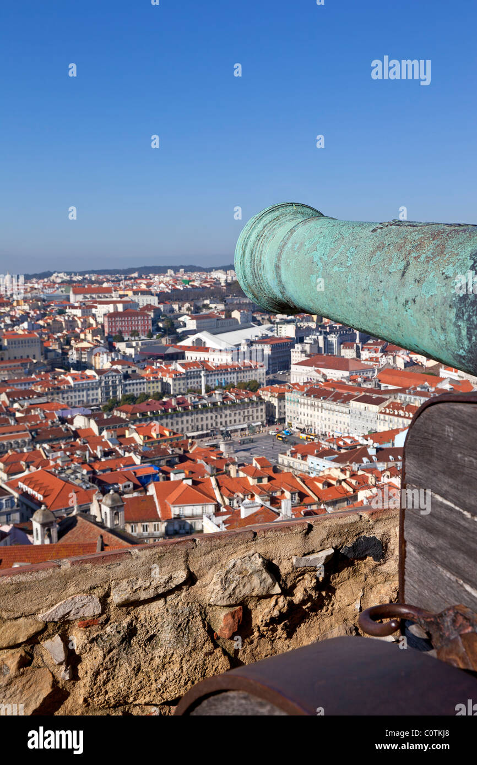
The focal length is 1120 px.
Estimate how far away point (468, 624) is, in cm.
371.8
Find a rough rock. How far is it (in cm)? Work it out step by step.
Position in the image: (147, 657)
Edges: (80, 678), (209, 637)
Size in the image = sqrt((209 - 80)^2 + (678 - 637)^2) = 135 px
Physical size: about 48.0 cm
Distance = focal length * physical size / size in the image = 1120 * 48.0 / 135 = 398.2 cm
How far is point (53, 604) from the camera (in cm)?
395.2
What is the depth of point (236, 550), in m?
4.02
